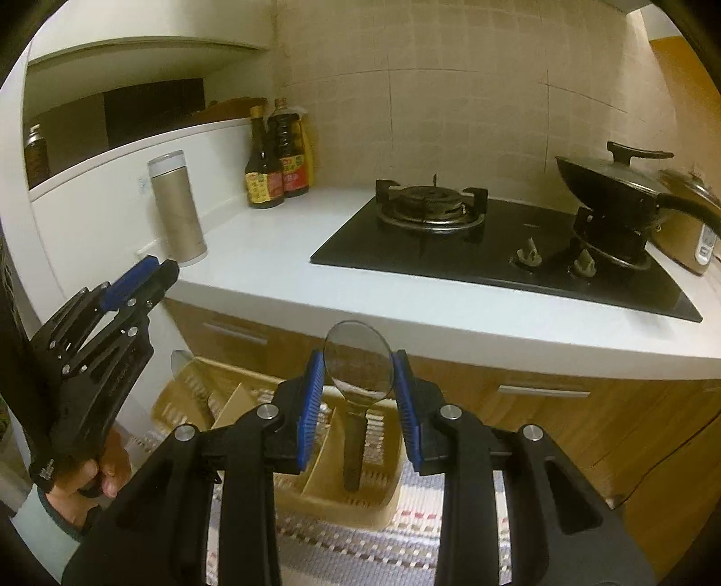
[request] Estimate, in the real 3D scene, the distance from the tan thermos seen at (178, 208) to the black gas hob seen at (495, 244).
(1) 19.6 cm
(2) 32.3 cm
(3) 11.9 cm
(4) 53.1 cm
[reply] (4) 53.1 cm
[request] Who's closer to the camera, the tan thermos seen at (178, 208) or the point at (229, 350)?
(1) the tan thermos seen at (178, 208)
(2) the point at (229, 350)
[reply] (1) the tan thermos seen at (178, 208)
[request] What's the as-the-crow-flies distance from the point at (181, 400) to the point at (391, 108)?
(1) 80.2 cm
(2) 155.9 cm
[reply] (1) 80.2 cm
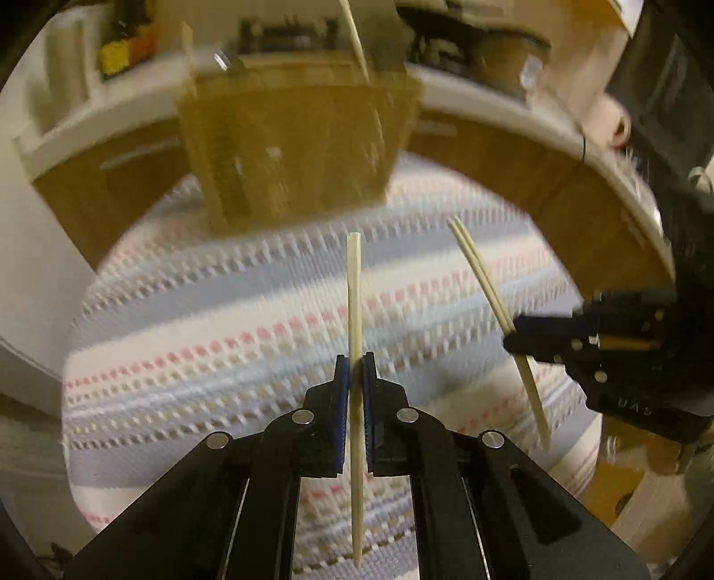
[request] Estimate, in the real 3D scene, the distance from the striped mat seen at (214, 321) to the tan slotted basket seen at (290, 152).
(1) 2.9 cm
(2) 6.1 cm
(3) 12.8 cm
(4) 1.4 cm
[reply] (3) 12.8 cm
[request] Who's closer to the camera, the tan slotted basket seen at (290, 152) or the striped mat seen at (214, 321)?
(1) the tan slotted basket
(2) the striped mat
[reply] (1) the tan slotted basket
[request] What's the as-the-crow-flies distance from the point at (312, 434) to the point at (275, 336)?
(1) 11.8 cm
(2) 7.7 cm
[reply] (1) 11.8 cm
